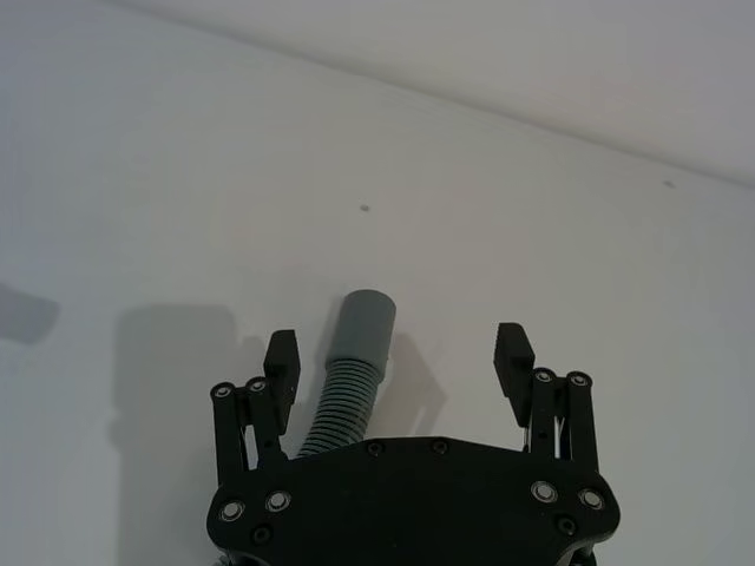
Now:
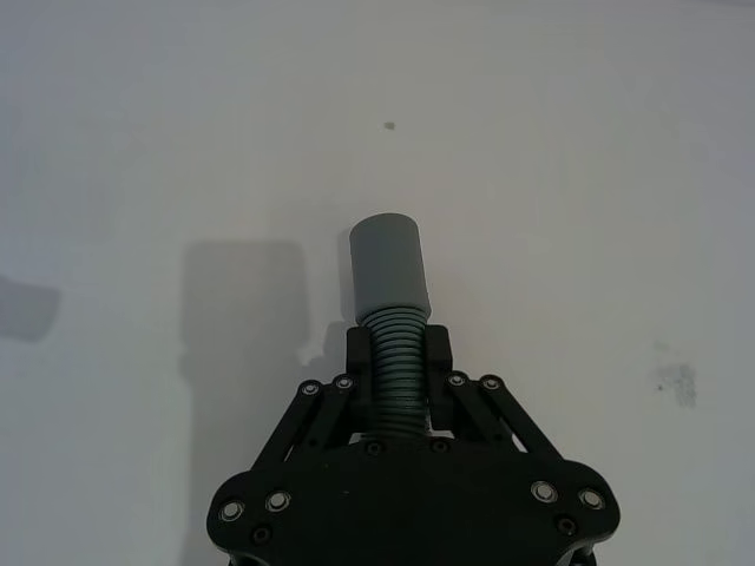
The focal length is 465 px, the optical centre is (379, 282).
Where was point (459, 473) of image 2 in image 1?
on the gripper
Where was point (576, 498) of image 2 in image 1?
on the gripper
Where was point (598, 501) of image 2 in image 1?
on the gripper
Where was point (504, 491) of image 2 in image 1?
on the gripper
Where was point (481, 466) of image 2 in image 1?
on the gripper
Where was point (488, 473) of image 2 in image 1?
on the gripper
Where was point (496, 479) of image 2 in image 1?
on the gripper
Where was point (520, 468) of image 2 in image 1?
on the gripper
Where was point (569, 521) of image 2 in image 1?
on the gripper
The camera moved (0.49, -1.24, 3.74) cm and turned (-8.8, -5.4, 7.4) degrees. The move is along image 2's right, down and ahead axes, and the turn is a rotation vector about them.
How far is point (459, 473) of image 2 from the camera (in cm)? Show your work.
In image 1: it moves with the camera, so can't triangulate
Depth by eye ≈ 10.6 cm
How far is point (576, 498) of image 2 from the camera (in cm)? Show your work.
In image 1: it moves with the camera, so can't triangulate
Depth by eye ≈ 10.0 cm
